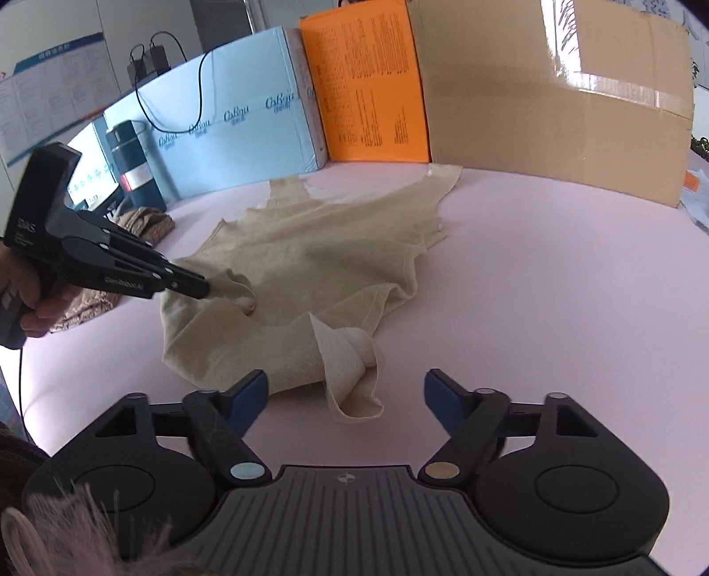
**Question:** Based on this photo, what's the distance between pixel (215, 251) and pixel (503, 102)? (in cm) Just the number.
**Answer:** 42.8

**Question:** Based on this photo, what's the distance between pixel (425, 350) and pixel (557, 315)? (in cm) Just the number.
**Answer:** 10.8

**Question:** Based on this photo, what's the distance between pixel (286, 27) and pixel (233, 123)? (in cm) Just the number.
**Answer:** 20.2

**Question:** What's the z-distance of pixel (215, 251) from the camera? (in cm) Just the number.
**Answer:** 38.2

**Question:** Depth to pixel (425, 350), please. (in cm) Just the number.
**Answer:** 21.9

